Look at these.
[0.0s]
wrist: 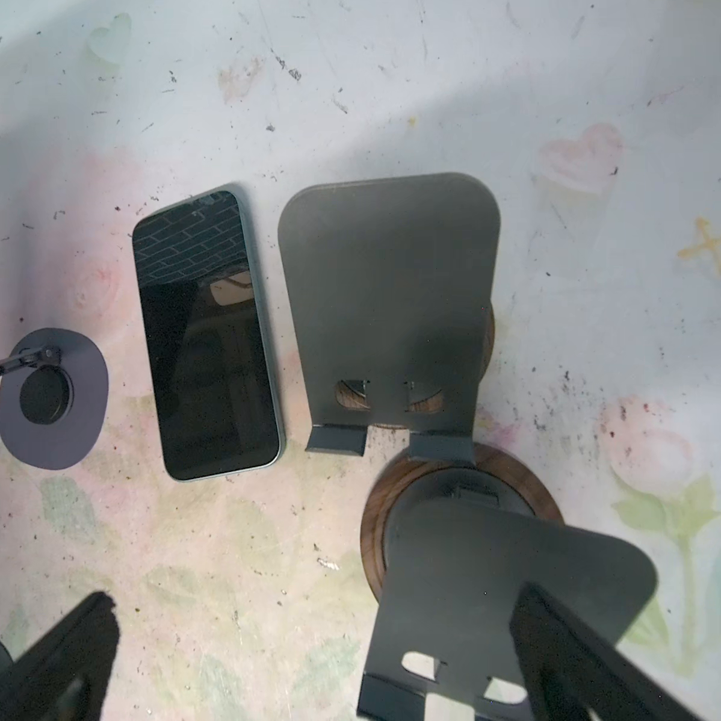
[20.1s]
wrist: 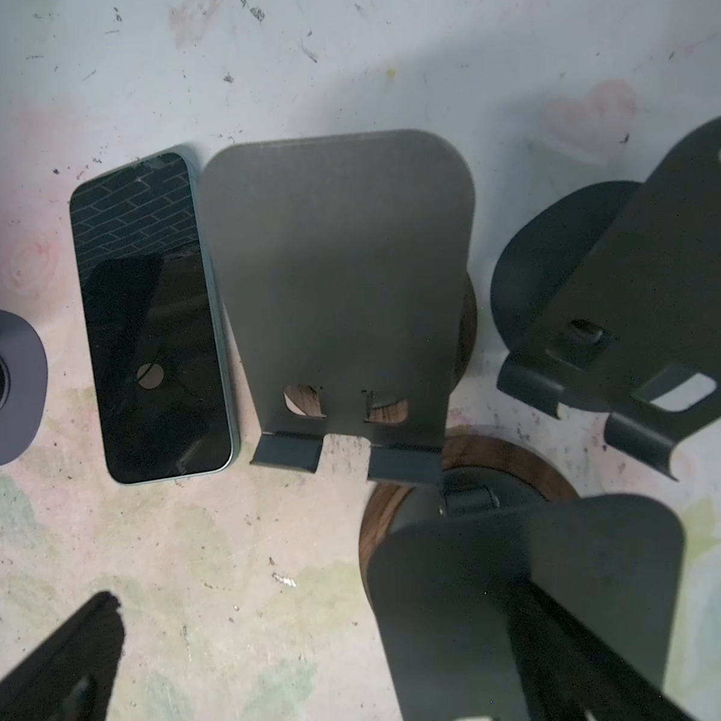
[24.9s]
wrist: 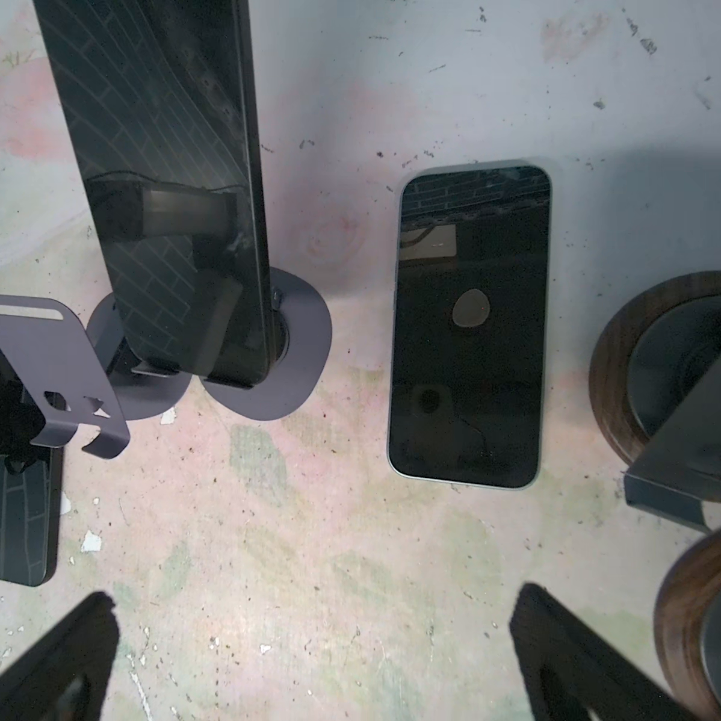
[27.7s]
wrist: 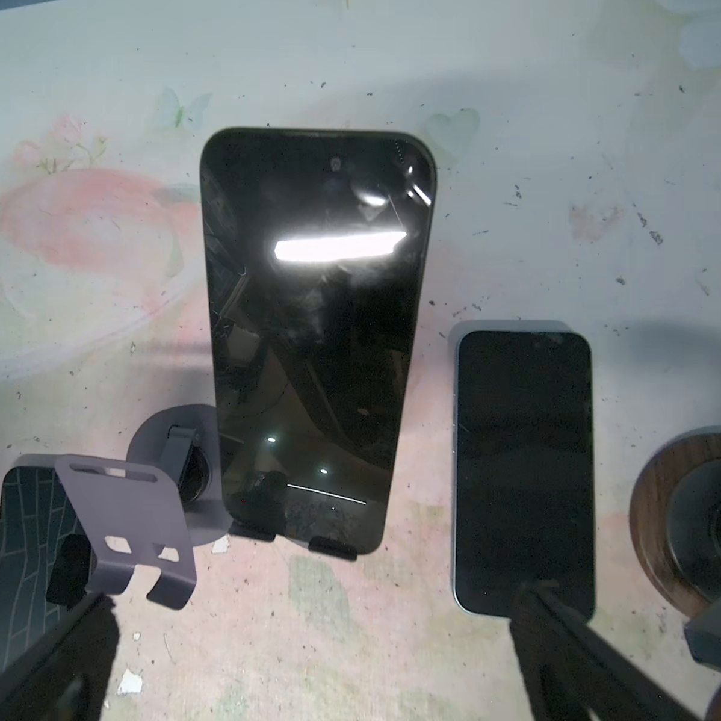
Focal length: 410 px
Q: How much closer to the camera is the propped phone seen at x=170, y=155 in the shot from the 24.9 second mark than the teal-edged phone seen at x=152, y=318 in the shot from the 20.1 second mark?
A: 7.0 centimetres
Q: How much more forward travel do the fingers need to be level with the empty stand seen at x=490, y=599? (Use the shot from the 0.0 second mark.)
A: 1.9 centimetres
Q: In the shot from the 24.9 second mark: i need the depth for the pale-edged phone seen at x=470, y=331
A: 20.3 centimetres
